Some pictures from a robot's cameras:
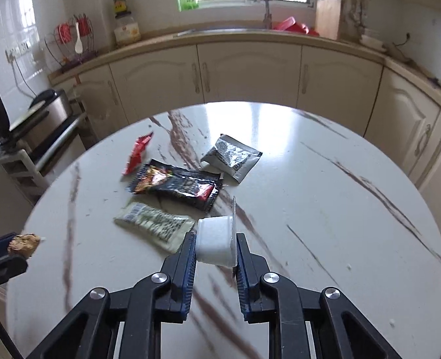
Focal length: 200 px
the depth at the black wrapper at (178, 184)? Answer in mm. 202
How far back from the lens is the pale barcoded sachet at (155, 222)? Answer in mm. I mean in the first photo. 173
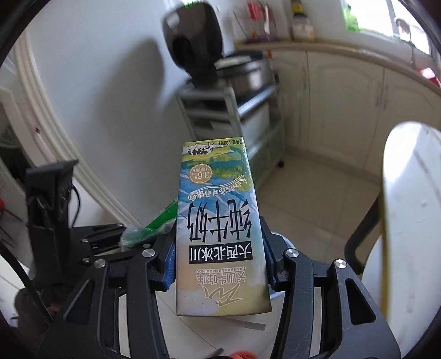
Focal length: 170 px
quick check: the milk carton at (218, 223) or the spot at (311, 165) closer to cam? milk carton at (218, 223)
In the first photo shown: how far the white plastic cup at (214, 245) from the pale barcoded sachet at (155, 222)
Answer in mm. 93
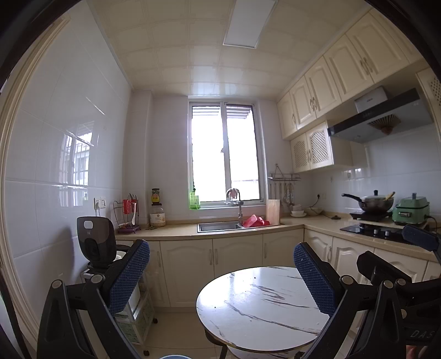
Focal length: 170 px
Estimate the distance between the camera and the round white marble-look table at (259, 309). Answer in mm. 421
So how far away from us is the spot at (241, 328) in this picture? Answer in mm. 341
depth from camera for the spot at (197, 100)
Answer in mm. 2082
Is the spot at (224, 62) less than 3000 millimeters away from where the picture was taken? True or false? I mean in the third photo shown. true
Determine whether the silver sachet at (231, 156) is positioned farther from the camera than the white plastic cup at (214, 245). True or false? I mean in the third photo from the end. true
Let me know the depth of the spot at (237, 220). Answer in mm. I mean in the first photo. 176
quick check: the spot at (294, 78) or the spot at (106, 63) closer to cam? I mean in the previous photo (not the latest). spot at (106, 63)
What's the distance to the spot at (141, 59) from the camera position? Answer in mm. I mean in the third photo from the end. 687
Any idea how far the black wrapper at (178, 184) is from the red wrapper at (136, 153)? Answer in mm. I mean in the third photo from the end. 77
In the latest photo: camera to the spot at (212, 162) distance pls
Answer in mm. 2032
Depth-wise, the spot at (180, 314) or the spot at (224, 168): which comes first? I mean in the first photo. spot at (180, 314)
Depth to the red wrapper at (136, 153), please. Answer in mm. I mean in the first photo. 232
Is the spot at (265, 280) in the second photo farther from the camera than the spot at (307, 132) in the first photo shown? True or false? false
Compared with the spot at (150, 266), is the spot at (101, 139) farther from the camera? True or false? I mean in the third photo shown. false
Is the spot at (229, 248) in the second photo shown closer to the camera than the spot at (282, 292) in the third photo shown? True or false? true
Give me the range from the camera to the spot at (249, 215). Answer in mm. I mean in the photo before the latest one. 93
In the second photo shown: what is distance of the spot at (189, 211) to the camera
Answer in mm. 97
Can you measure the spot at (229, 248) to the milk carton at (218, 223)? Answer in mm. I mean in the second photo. 16
